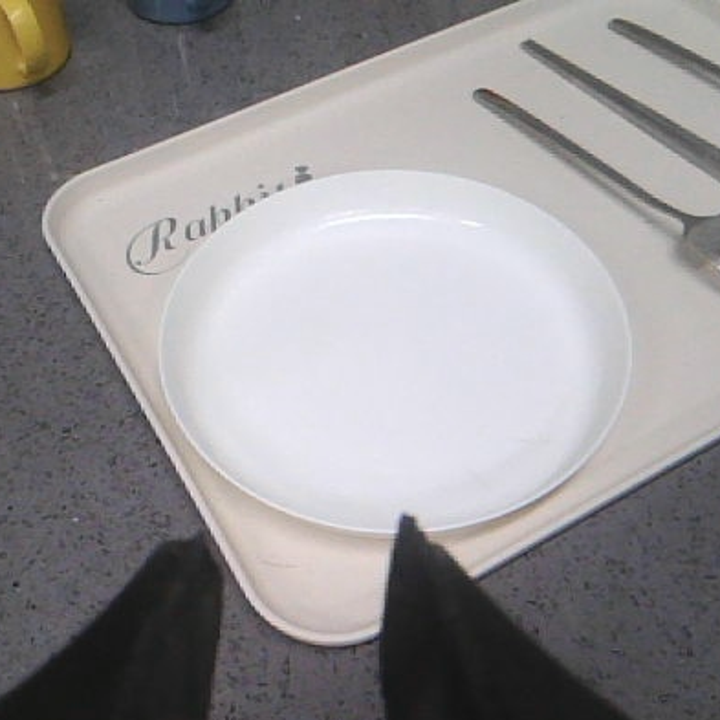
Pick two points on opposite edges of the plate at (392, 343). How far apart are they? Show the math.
Actual span ≈ 18.3 cm
Edges: (160, 352), (629, 352)
Apparent span = 629 − 160 = 469 px
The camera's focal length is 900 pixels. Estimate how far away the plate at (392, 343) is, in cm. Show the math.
Depth = focal length × actual span ÷ apparent span = 900 × 18.3 ÷ 469 = 35.1 cm
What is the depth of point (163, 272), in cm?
40.9
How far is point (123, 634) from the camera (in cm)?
9.1
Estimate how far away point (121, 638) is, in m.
0.090
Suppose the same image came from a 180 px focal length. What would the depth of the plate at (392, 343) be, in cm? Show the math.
Depth = focal length × actual span ÷ apparent span = 180 × 18.3 ÷ 469 = 7.0 cm
